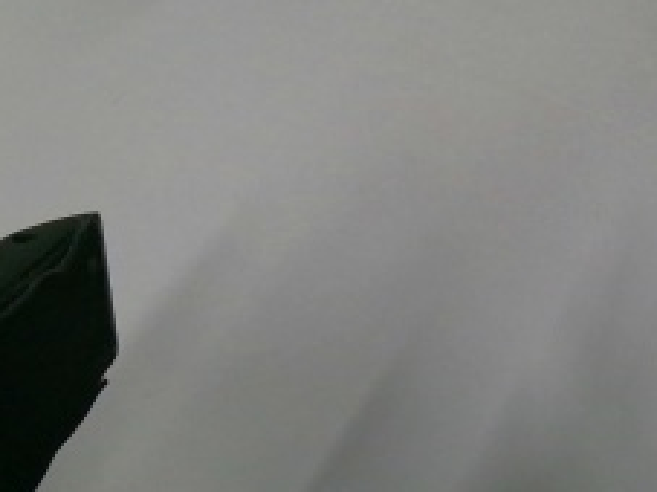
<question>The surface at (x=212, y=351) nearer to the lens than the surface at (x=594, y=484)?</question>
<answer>No</answer>
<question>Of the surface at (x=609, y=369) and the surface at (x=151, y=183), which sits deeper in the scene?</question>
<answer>surface at (x=151, y=183)</answer>
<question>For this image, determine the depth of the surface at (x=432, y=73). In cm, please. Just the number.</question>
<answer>21.1</answer>
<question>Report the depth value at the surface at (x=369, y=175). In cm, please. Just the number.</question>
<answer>19.3</answer>
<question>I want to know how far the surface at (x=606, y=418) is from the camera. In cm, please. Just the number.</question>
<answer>14.9</answer>
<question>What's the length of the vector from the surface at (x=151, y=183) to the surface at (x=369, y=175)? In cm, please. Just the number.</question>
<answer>6.8</answer>
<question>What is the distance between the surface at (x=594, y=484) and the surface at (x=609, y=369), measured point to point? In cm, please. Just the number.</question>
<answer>2.9</answer>
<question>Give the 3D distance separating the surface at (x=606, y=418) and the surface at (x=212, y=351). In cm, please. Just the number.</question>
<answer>10.1</answer>
